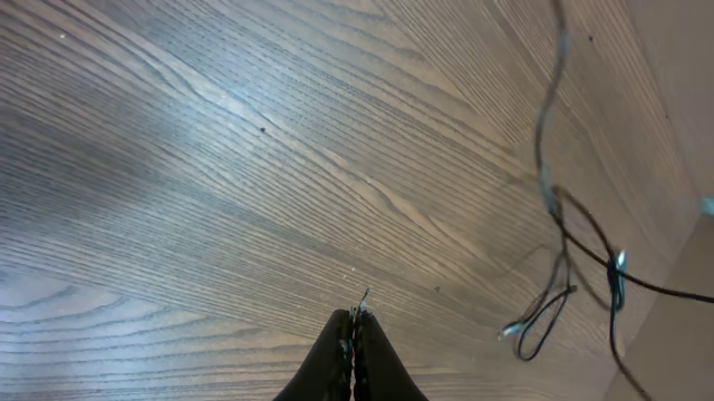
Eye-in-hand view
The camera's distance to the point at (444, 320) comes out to 45 centimeters.
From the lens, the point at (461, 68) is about 35 centimeters away.
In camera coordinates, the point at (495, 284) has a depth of 49 centimeters.
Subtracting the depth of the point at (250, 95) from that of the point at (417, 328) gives 17 centimeters.
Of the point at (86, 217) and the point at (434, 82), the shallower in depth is the point at (86, 217).
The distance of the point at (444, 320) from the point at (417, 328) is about 4 centimeters.
